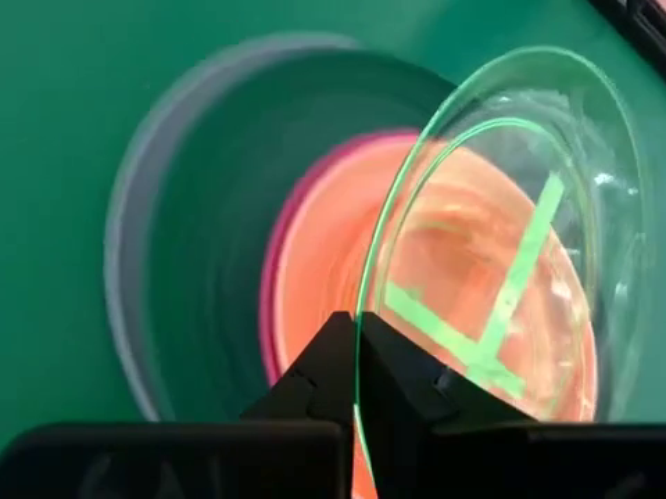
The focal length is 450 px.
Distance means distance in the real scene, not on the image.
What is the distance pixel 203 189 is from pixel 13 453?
17.0cm

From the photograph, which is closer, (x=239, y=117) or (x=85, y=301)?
(x=85, y=301)

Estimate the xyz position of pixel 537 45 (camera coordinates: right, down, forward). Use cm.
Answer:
(17.4, -17.4, 39.3)

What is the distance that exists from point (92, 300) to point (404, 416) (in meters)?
0.152

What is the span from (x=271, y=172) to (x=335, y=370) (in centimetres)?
15.7

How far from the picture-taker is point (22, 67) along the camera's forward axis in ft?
0.627

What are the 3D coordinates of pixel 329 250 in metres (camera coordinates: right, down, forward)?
(-0.002, 0.000, 0.205)

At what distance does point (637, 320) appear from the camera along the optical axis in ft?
1.115

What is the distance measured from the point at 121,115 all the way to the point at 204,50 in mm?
61

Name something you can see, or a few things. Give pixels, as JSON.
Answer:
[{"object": "translucent green plate", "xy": [514, 208]}]

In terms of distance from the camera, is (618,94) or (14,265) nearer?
(14,265)

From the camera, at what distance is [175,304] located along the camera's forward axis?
0.574 feet

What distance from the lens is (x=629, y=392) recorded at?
12.15 inches

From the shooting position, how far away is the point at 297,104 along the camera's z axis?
0.765ft

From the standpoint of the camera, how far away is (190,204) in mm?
191

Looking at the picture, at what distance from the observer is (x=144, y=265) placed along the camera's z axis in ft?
0.567

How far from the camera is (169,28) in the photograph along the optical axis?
0.231m
